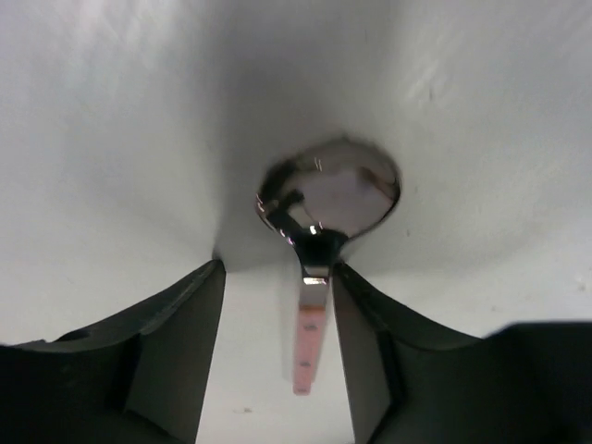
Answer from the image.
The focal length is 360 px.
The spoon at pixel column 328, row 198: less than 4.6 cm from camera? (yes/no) No.
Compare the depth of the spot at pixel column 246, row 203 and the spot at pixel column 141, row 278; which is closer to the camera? spot at pixel column 246, row 203
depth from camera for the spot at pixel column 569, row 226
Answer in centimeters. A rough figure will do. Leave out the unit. 13
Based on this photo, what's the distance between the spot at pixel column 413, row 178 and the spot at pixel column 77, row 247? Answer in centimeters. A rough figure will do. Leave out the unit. 13
